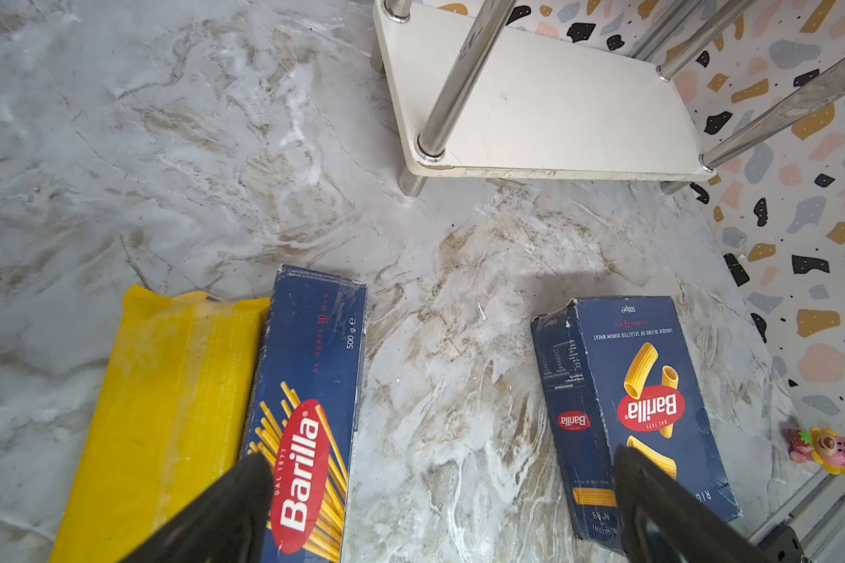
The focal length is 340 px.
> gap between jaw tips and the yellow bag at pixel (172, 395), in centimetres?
21.5 cm
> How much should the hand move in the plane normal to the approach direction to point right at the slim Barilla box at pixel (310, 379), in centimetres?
left 9.4 cm; down 8.4 cm
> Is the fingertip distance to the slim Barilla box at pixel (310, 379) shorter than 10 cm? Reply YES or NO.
NO
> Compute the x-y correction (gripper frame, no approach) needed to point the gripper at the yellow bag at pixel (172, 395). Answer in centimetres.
left 17.4 cm; down 7.7 cm
